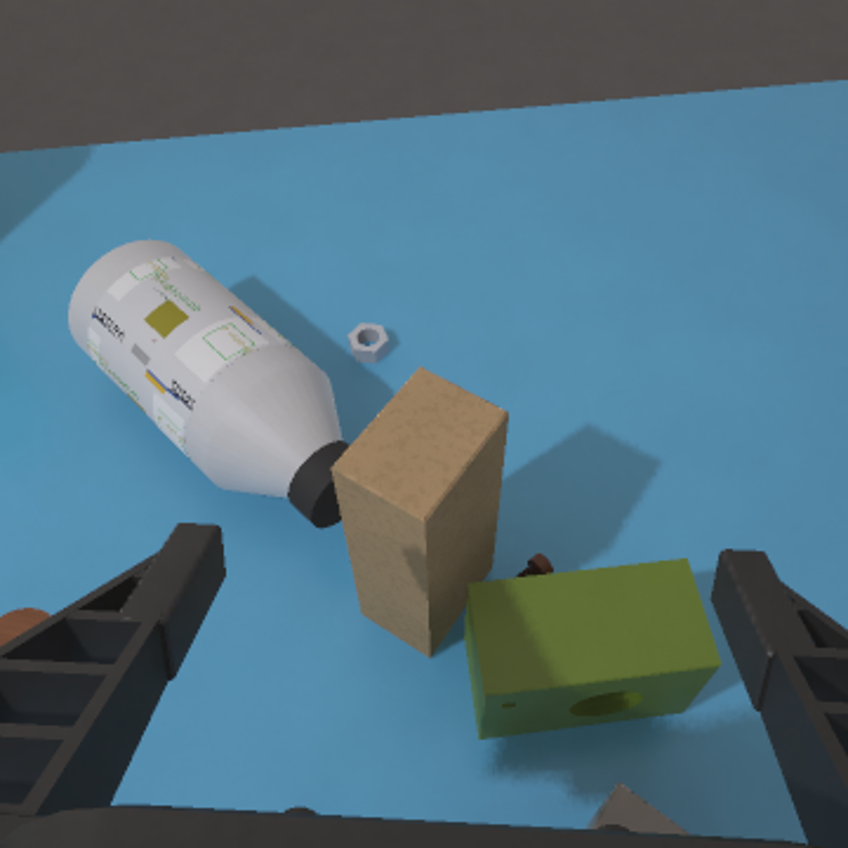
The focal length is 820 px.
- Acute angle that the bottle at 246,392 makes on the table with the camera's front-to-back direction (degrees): 42 degrees
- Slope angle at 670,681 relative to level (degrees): 89 degrees
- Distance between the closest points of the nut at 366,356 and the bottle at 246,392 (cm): 3.3 centimetres
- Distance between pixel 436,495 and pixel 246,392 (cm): 10.4 centimetres
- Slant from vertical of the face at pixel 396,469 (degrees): 90 degrees
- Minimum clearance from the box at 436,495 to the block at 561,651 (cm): 0.6 centimetres
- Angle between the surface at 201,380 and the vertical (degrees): 64 degrees
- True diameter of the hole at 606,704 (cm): 2.4 centimetres
